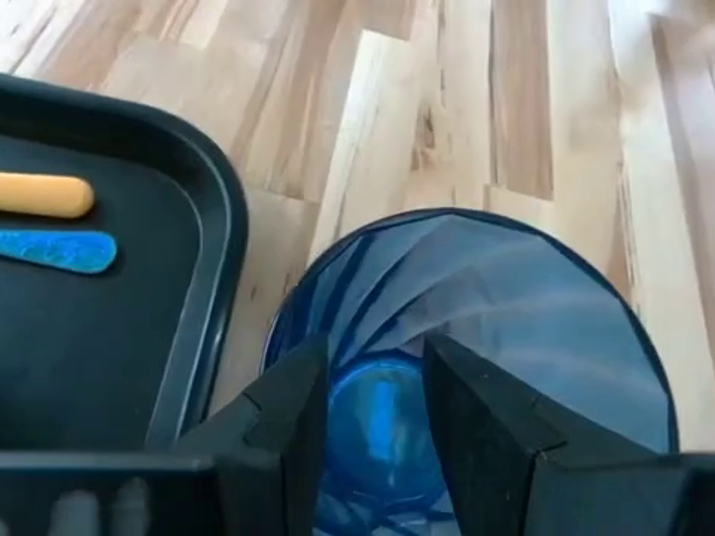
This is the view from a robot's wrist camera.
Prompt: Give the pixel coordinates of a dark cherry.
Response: This photo doesn't show any dark cherry.

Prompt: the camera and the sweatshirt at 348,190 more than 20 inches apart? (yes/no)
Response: I can't see the sweatshirt here.

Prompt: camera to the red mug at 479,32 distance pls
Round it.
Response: This photo doesn't show any red mug.

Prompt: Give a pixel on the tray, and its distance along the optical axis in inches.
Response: 125,343, 8 inches

